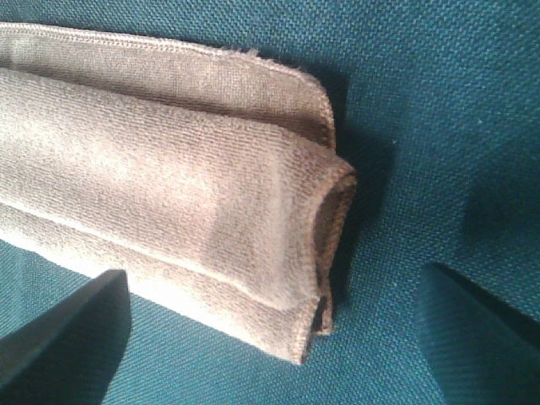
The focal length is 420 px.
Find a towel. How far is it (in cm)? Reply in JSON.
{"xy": [177, 164], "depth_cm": 14.4}
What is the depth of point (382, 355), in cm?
16.5
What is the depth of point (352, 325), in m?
0.169
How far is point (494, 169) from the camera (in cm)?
13.9
